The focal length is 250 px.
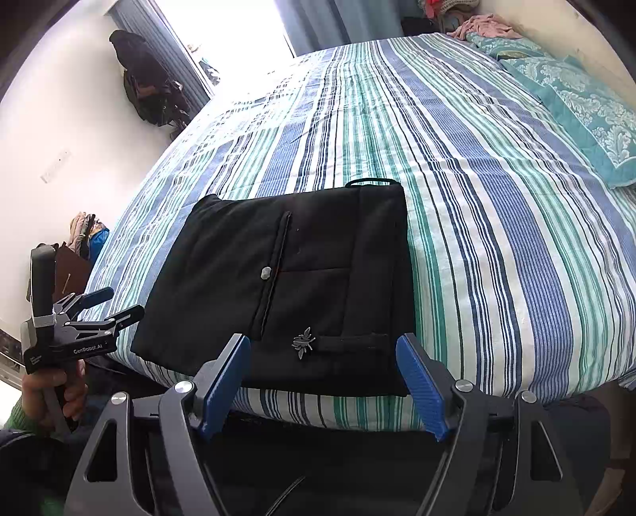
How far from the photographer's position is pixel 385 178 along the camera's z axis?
0.281m

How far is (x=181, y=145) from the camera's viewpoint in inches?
29.33

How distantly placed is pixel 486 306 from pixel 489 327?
0.019 m

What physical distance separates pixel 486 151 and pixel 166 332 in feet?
1.621

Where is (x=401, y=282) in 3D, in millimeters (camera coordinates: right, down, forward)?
(64, 7, 186)

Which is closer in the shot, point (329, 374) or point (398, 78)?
point (329, 374)

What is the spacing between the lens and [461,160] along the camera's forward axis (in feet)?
0.913

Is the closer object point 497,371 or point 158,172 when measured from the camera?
point 497,371

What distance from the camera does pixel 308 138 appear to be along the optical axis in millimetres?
419

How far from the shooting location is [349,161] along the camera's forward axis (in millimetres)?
341

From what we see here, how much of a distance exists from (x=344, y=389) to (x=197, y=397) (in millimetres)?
123

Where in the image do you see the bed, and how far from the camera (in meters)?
[496, 198], 0.226 meters

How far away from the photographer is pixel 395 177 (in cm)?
29.1

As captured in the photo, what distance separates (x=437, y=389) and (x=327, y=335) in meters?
0.110

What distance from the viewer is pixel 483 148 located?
0.926 feet

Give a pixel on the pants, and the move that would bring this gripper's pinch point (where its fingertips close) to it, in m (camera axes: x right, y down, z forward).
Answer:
(310, 286), offset (-0.009, -0.026, 0.068)

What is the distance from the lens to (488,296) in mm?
177

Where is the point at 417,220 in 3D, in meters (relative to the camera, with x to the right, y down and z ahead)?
(0.104, -0.056, 0.244)

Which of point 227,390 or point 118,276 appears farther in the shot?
point 118,276
